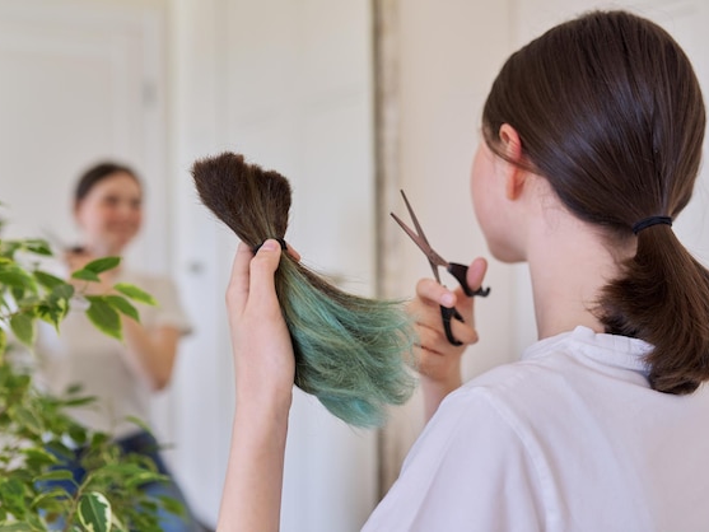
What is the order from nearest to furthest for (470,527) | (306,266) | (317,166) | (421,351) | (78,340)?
1. (470,527)
2. (306,266)
3. (421,351)
4. (78,340)
5. (317,166)

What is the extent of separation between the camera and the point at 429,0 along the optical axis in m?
1.40

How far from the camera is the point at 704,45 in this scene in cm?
104

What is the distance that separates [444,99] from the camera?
1.39m

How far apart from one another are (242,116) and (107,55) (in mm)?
253

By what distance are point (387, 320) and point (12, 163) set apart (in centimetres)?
81

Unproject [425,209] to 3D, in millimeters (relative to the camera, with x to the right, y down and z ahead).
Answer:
(142, -113, 1393)

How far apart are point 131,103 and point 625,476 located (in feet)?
3.21

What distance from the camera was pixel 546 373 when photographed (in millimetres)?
570

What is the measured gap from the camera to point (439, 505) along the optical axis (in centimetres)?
55

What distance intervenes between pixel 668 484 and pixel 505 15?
1.00m

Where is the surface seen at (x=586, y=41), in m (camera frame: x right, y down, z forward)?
(0.22, -0.21, 0.66)

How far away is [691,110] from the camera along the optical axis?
2.17ft

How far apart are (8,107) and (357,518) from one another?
3.25ft

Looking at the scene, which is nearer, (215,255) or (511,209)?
(511,209)

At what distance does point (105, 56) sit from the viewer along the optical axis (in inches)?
46.1

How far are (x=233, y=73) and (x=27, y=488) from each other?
0.81 m

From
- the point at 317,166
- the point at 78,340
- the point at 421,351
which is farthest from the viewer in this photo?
the point at 317,166

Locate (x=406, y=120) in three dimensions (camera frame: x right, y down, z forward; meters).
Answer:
(0.11, -0.30, 1.42)

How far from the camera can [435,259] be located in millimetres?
815

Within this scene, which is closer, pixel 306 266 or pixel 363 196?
pixel 306 266

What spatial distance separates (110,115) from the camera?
1.19 m

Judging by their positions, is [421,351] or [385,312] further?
[421,351]
